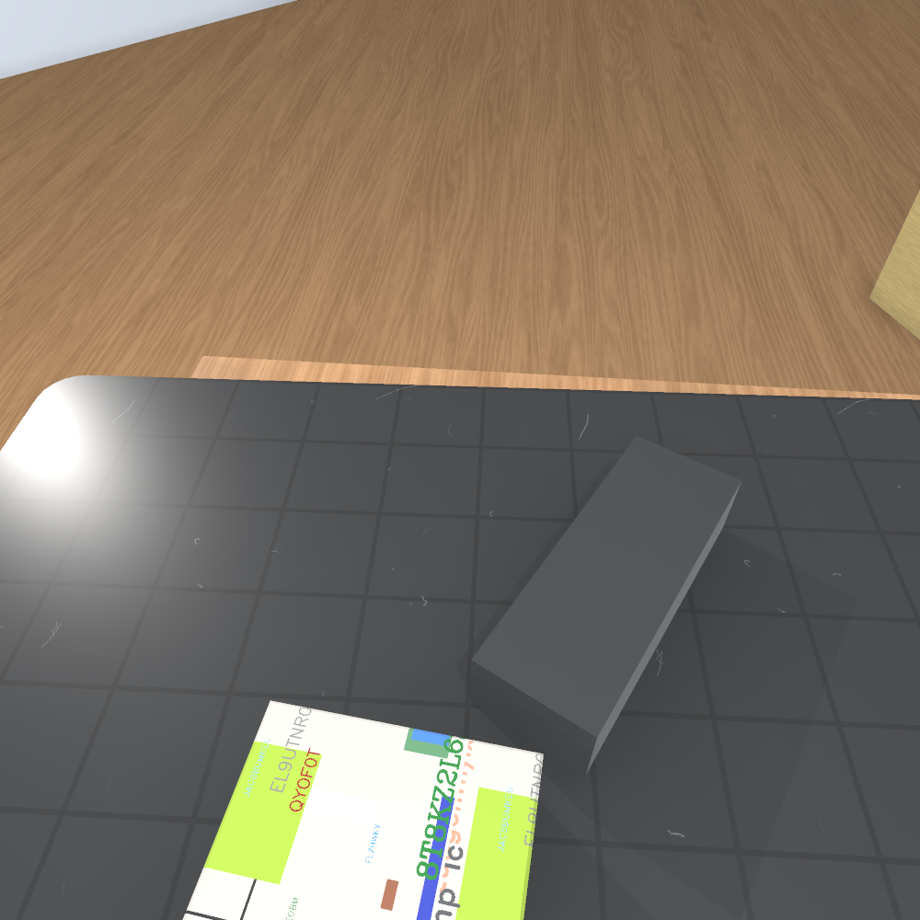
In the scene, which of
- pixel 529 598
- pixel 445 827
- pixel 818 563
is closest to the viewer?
pixel 445 827

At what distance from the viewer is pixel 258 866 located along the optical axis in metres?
0.157

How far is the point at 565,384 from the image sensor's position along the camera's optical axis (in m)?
0.311

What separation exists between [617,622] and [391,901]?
90 mm

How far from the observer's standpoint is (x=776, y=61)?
2620 millimetres

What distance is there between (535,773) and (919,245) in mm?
1627

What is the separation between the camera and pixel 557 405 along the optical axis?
30.1cm

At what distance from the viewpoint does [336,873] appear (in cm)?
15.6

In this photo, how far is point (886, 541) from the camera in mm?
251

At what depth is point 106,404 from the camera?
0.304 m

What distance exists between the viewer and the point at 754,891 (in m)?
0.178

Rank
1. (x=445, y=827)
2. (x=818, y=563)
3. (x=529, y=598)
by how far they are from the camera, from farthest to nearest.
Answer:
(x=818, y=563), (x=529, y=598), (x=445, y=827)

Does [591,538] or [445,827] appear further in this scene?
[591,538]

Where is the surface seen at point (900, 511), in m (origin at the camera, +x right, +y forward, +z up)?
(0.158, 0.260, -0.019)

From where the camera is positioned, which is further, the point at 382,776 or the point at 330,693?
the point at 330,693

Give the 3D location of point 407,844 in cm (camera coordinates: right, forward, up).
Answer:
(-1.2, 16.0, -8.4)

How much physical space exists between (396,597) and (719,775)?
0.354 feet

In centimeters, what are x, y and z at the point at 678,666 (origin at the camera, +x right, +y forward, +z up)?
(6.6, 22.0, -6.2)

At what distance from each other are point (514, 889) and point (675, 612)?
106 millimetres

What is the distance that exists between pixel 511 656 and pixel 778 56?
3.113 m

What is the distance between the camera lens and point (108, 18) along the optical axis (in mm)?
2717

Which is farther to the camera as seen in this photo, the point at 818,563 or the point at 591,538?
the point at 818,563

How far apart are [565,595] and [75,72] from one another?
313.3 cm
